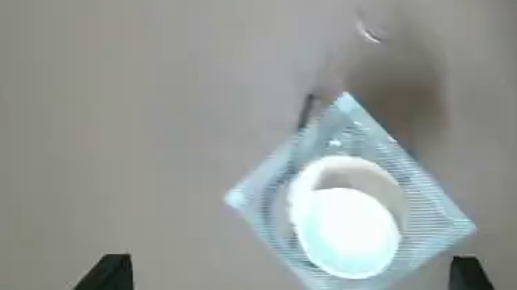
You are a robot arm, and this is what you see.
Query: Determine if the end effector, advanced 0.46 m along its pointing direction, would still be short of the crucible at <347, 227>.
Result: Nope
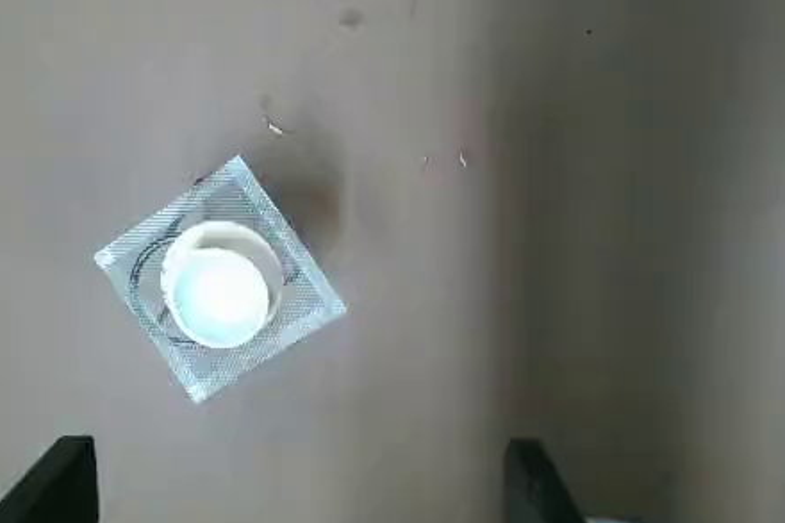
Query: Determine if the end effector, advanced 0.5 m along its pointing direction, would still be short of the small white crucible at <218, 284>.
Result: Nope
